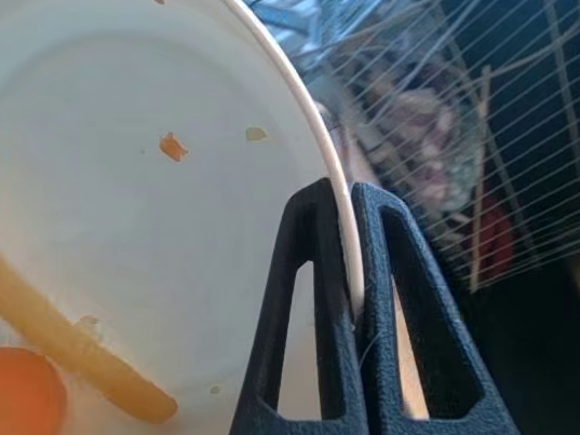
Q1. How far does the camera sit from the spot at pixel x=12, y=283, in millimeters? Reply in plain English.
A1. The distance from the camera to the spot at pixel x=12, y=283 is 158 mm.

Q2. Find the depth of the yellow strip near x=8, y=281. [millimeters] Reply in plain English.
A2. Looking through the camera, the yellow strip near x=8, y=281 is about 157 mm away.

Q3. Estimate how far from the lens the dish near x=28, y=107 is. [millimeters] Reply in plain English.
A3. The distance between the lens and the dish near x=28, y=107 is 152 mm.

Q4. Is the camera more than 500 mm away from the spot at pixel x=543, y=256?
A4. Yes.

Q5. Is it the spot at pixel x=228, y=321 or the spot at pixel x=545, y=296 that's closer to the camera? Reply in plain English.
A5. Between the spot at pixel x=545, y=296 and the spot at pixel x=228, y=321, the nearer to the camera turns out to be the spot at pixel x=228, y=321.

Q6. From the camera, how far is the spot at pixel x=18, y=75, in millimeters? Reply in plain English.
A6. The photo places the spot at pixel x=18, y=75 at a depth of 149 mm.

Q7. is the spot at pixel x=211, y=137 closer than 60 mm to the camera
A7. No.

